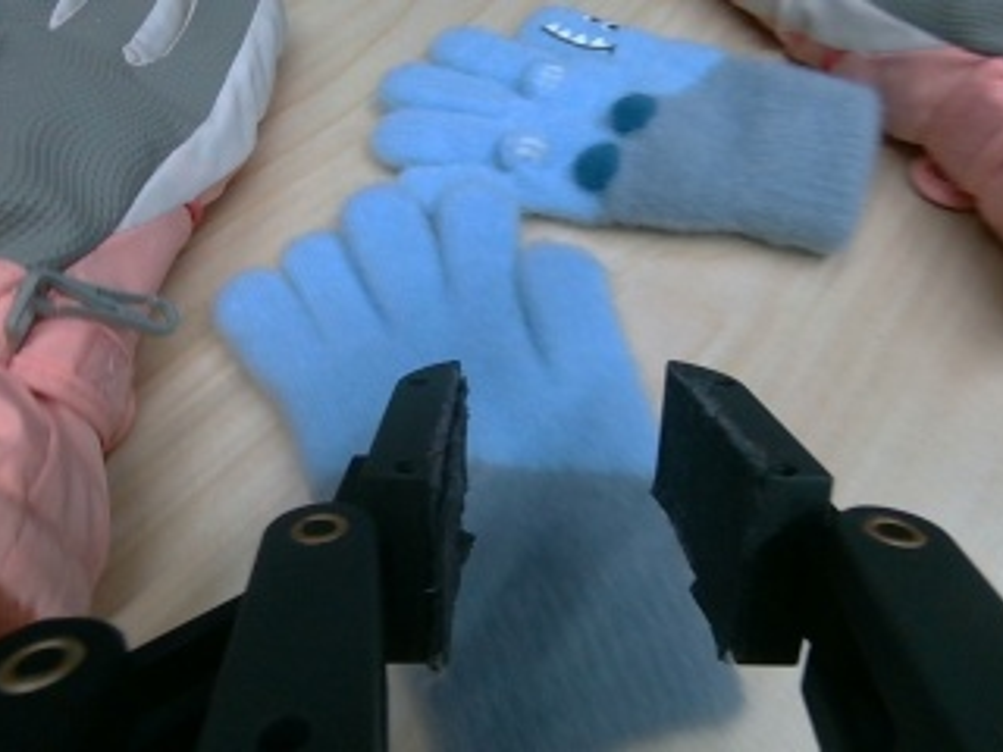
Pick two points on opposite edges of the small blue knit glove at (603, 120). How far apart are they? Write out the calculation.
Physical size: about 13.3 cm
Opposite edges: (384, 87), (873, 161)
Size in pixels = sqrt((873 - 384)^2 + (161 - 87)^2) = 495 px
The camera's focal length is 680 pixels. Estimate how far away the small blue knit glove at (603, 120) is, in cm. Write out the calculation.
Depth = focal length * physical size / size in pixels = 680 * 13.3 / 495 = 18.3 cm
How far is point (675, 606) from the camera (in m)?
0.13
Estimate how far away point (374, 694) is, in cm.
5.0
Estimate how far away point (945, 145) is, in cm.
17.3
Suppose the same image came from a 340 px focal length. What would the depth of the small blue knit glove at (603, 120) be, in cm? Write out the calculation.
Depth = focal length * physical size / size in pixels = 340 * 13.3 / 495 = 9.1 cm
